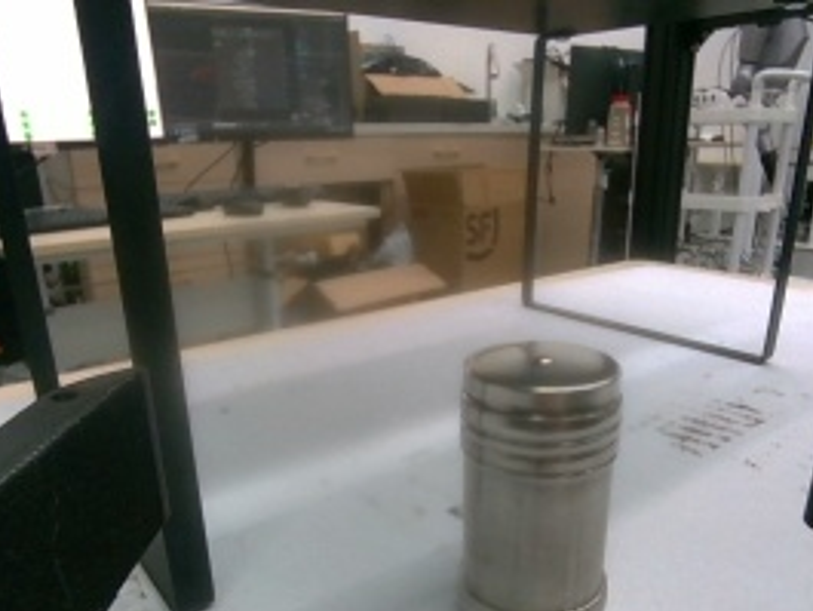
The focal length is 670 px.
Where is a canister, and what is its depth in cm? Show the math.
Location: (535, 502)
Endpoints: (462, 500), (610, 503)
Span in pixels = sqrt((610 - 462)^2 + (503 - 500)^2) = 148 px
Real span ≈ 3.8 cm
Distance = focal length * real span / span in pixels = 670 * 3.8 / 148 = 17.2 cm
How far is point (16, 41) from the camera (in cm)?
133.8
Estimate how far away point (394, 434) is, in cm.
32.1
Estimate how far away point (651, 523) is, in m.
0.245
